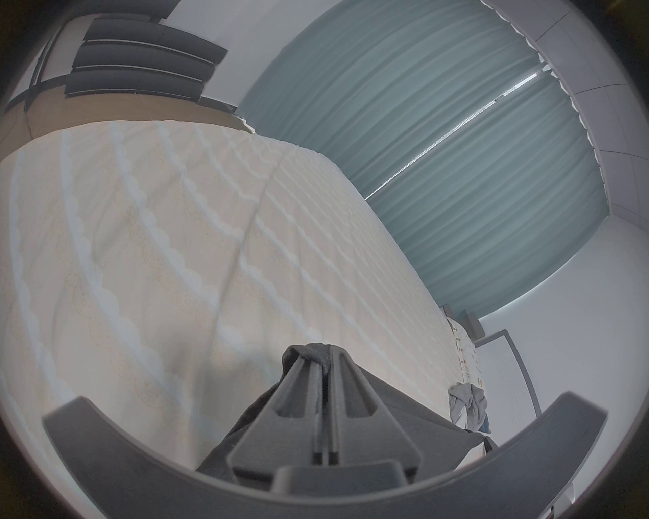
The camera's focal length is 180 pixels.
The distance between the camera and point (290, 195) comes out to 38.9 centimeters.
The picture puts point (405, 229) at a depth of 139.4 centimeters.
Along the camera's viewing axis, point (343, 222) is 54.6 centimeters out.
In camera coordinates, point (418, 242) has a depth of 139.8 centimeters.
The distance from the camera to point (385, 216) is 140.6 centimeters.
